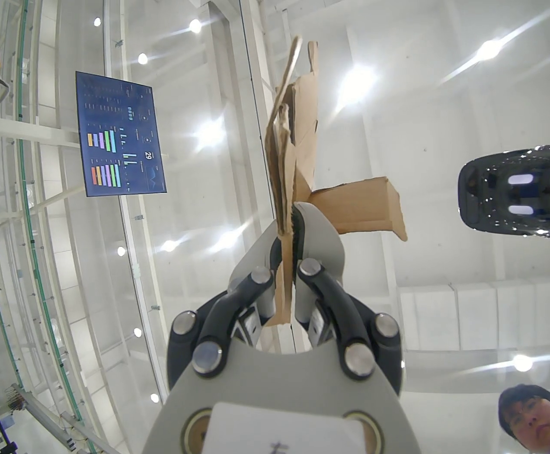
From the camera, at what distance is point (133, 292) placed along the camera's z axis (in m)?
3.999

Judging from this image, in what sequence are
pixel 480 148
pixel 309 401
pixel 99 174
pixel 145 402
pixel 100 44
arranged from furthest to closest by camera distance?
pixel 145 402, pixel 100 44, pixel 480 148, pixel 99 174, pixel 309 401

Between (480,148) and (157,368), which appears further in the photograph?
(157,368)

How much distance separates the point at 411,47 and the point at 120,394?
837.5cm

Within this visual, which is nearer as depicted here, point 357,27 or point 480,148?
point 480,148

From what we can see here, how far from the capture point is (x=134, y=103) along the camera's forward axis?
281.5 centimetres

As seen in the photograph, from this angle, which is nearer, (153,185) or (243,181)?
(153,185)

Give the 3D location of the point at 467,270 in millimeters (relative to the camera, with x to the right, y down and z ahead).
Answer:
(3227, 743, 3290)

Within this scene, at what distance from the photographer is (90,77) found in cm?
253.4

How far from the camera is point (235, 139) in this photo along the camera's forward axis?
446.0 centimetres

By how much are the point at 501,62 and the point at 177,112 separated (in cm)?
544.9

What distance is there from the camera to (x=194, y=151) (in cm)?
420.3

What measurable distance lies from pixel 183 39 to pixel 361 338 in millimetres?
5855

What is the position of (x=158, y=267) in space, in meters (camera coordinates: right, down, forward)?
(-2.284, 0.823, 4.113)

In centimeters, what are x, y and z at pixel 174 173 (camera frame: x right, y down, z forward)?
(-197.0, -105.3, 412.7)

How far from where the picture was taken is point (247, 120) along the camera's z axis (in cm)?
448.2

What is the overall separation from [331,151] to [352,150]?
424mm

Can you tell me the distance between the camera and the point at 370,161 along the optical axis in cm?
384.9

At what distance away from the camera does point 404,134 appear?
3.469m

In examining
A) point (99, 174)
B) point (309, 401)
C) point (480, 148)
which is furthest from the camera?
point (480, 148)

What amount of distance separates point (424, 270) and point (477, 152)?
6.877 feet

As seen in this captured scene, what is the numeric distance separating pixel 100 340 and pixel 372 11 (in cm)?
779.1

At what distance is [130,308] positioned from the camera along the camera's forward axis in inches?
157.33
